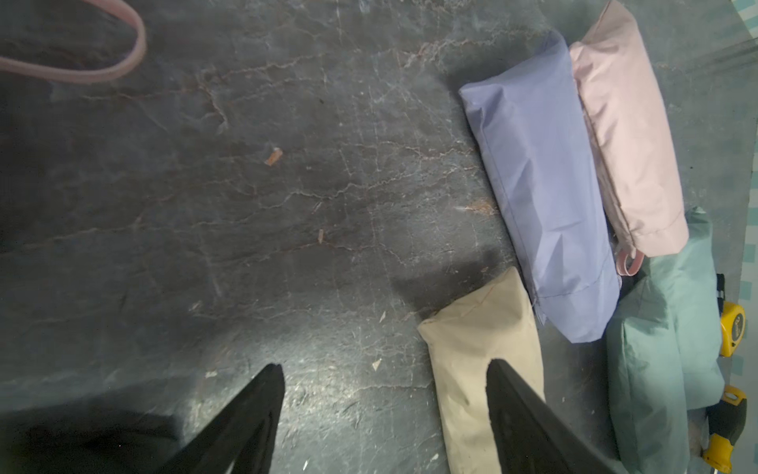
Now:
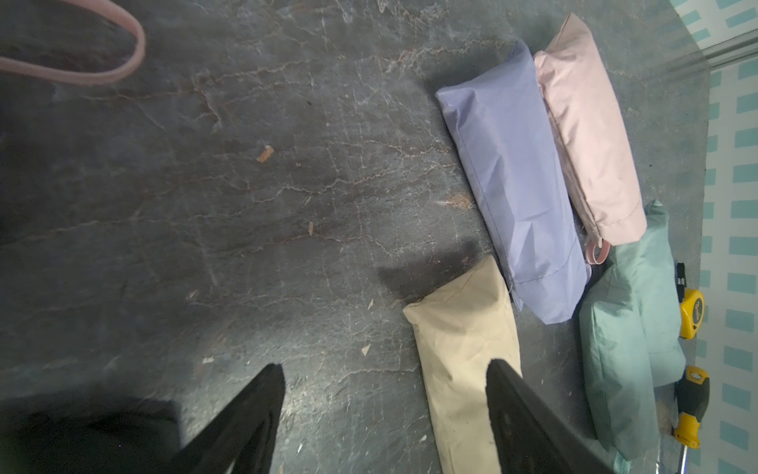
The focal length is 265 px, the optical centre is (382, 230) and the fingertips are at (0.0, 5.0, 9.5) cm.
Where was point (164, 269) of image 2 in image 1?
[166, 279]
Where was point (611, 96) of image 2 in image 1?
[655, 93]
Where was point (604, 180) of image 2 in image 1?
[643, 186]
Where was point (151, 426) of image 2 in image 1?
[151, 443]
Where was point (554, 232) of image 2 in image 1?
[585, 244]
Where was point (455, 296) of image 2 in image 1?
[473, 311]
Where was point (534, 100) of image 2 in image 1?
[569, 97]
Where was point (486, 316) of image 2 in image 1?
[508, 336]
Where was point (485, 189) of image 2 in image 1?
[509, 195]
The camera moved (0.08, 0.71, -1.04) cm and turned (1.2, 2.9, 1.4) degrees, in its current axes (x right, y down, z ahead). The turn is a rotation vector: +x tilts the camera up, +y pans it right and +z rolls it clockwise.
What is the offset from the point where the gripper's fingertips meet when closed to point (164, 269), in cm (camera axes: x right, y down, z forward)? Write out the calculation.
Match in image 1: (166, 279)
Lens distortion: small
Without the rotation = (166, 279) rotated by (-1.2, -2.9, -1.4) degrees = (143, 293)
Disparity in y = 293 - 269 = 24 px
Pixels from centre = 293 - 230 = 63 px
Depth = (focal length * move down - pixels from centre * move ahead) / disparity = (265 * 0.71 - 63 * (-1.04)) / 24 = (188.15 - (-65.52)) / 24 = 253.67 / 24 = 10.6 cm
Right of the camera = (x - centre x) * depth / focal length = (164 - 382) * 10.6 / 265 = -8.7 cm
Down from the camera = (y - centre y) * depth / focal length = (269 - 230) * 10.6 / 265 = 1.6 cm
From the fingertips = (right, down, depth) - fingertips = (-8.7, 1.6, 10.6) - (0.0, 5.0, 9.5) = (-8.7, -3.4, 1.1) cm
Between the fingers? no
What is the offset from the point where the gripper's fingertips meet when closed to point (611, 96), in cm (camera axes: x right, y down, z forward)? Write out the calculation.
Match in image 1: (655, 93)
Lens distortion: small, but non-square pixels can throw off triangulation
Estimated depth: about 20.6 cm
Right of the camera: about 17.8 cm
Down from the camera: about -9.7 cm
From the fingertips = (right, down, depth) - fingertips = (17.8, -9.7, 20.6) - (0.0, 5.0, 9.5) = (17.8, -14.7, 11.1) cm
Between the fingers? no
